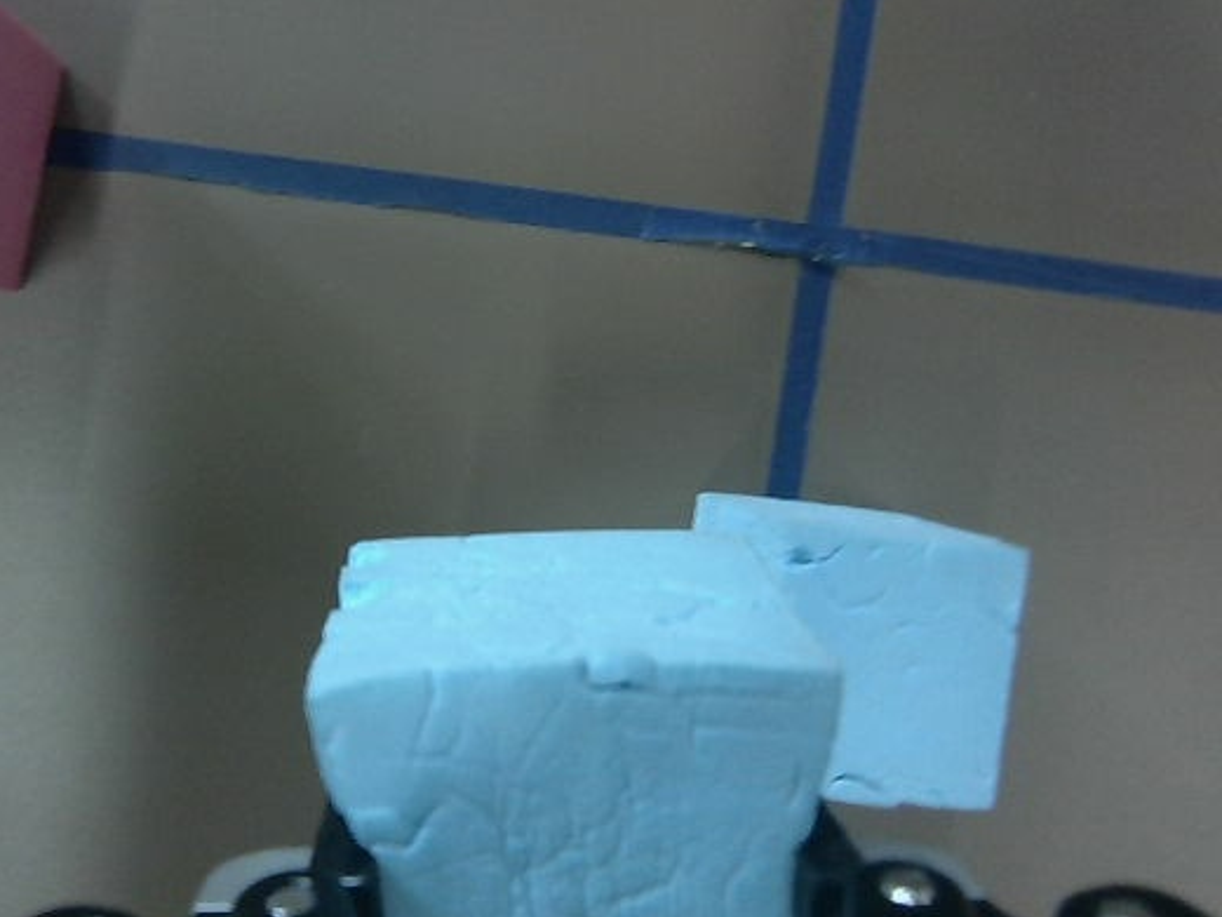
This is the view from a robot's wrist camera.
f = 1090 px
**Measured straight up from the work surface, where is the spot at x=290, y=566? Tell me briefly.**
It's 0.0 cm up.

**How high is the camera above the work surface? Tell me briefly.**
It's 29.4 cm up.

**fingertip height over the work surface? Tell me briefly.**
The tips are 13.8 cm up.

